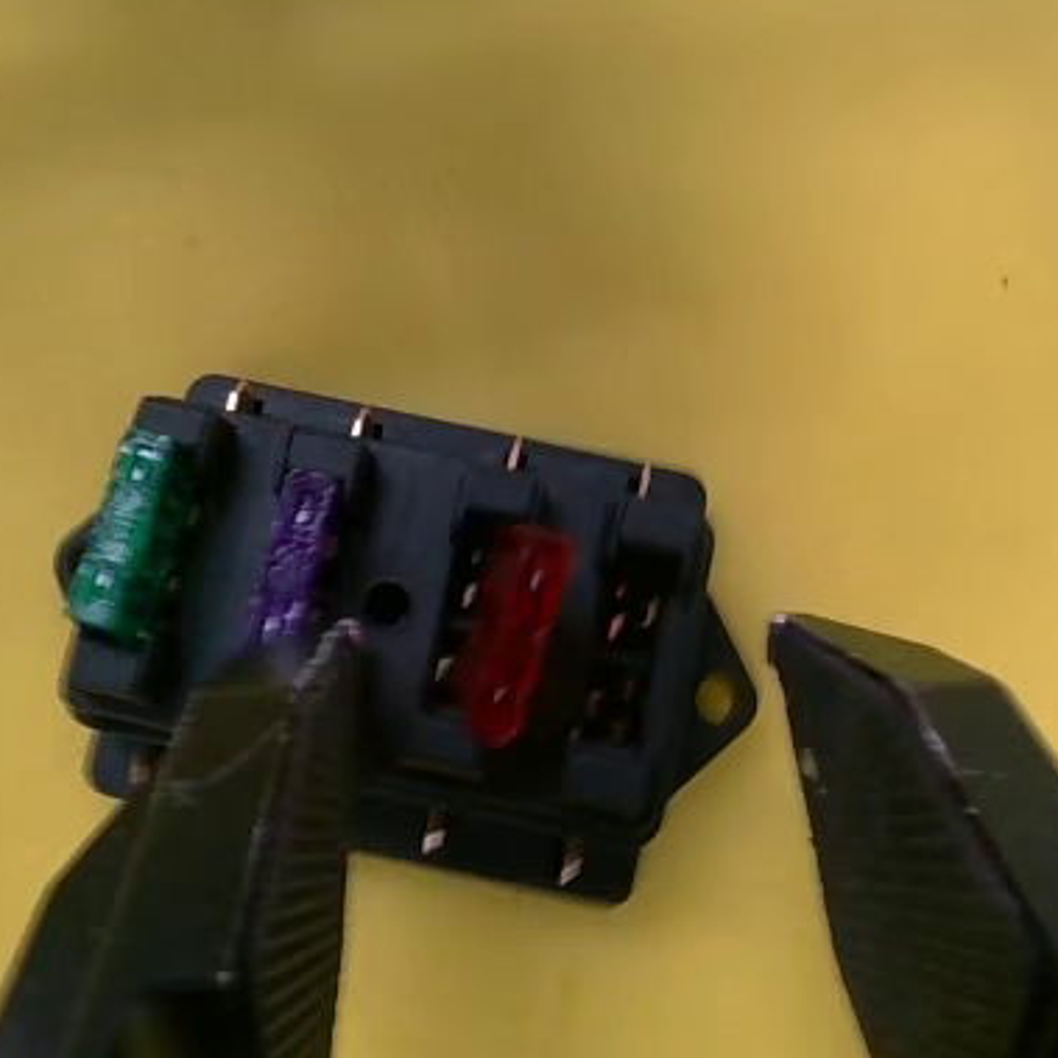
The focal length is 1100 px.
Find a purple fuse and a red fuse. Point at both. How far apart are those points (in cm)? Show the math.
Purple fuse: at (302, 556), depth ≈ 11.0 cm
Red fuse: at (512, 632), depth ≈ 11.1 cm
Difference in the image plane ≈ 2.2 cm
Depth difference = 11.1 - 11.0 = 0.1 cm
Distance = √(difference in the image plane² + depth difference²) = √(2.2² + 0.1²) = 2.2 cm
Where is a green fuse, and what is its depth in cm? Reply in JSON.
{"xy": [140, 529], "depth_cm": 11.0}
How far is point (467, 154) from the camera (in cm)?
14.6
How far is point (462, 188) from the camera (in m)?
0.145
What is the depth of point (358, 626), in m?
0.114
